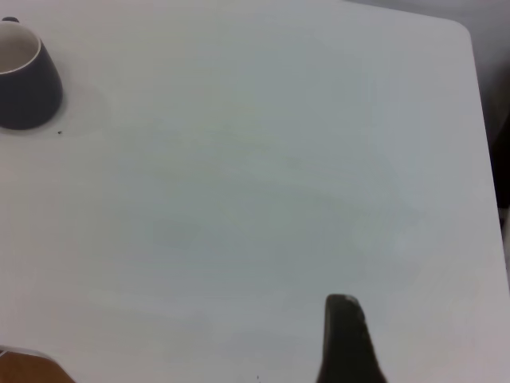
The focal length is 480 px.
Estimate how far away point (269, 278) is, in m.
0.490
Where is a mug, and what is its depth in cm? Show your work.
Location: (30, 84)
Opposite edges: (31, 30), (31, 127)
Size in pixels = 127 - 30 = 97 px
True size ≈ 10.3 cm
Distance from the camera = focal length · true size / size in pixels = 480 · 10.3 / 97 = 51.0 cm
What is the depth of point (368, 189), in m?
0.552
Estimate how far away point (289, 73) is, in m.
0.625
